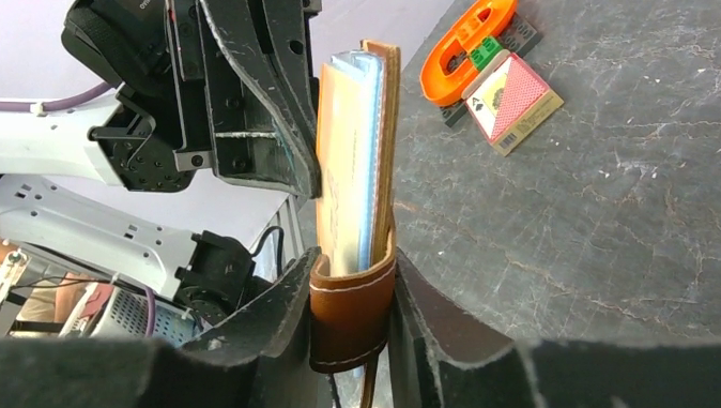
Operator: How far away does the spot at (177,292) sit from the point where this was shot (mm)? Roughly is fine. Write numbers in words.
Robot: four hundred eighty-seven millimetres
Operator: What's the camera's distance to the spot at (662,146) (mm)? Roughly is fine. Write numbers in words.
Robot: two hundred eighty-five millimetres
Operator: camera to the spot at (601,181) distance pls
Answer in mm. Roughly is fine. Write numbers in words.
Robot: three hundred nine millimetres
